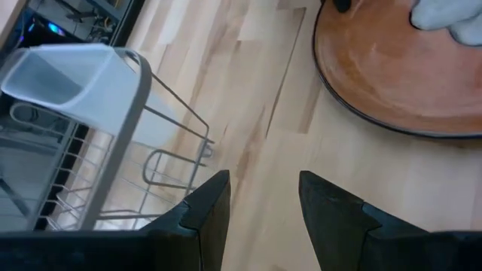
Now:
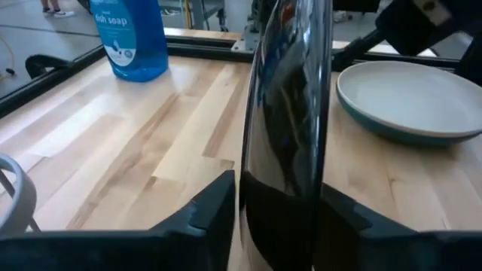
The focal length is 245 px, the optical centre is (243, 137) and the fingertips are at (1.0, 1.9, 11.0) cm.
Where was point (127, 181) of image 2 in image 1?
[222, 50]
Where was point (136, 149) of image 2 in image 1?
[222, 21]
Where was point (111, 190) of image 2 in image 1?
[212, 59]
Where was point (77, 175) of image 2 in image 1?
[189, 51]
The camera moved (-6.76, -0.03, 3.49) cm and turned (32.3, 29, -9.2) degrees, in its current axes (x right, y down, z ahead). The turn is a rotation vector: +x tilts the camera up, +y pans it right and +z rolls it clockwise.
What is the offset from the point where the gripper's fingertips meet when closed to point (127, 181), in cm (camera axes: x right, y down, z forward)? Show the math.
Same point in image 1: (222, 50)
Lens distortion: small
Corrected for the turn = (222, 50) rotated by (-32.3, -29, 9.2) degrees = (85, 178)
Shift in x = 85 - 127 = -42 px
Pixels from centre = 85 - 243 = -158 px
Depth = (focal length · move right - pixels from centre · move ahead) / shift = (245 · (-6.76) - (-158) · 3.49) / (-42) = (-1656.2 - (-551.42)) / (-42) = -1104.78 / (-42) = 26.3 cm
Right of the camera = (x - centre x) · depth / focal length = (127 - 243) · 26.3 / 245 = -12.5 cm
Down from the camera = (y - centre y) · depth / focal length = (181 - 137) · 26.3 / 245 = 4.7 cm
Offset = (right, down, depth) - fingertips = (-12.5, 4.7, 26.3) - (1.0, 1.9, 11.0) = (-13.5, 2.8, 15.3) cm
Is that point where the fingertips would close? no
